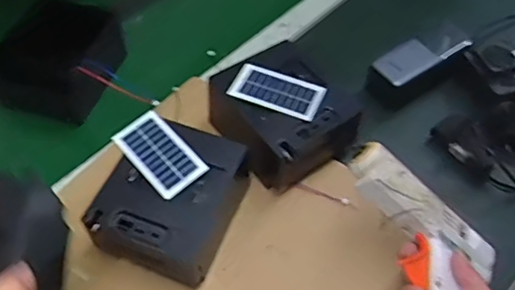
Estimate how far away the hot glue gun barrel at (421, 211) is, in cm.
49.2
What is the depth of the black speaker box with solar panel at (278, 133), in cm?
60.1
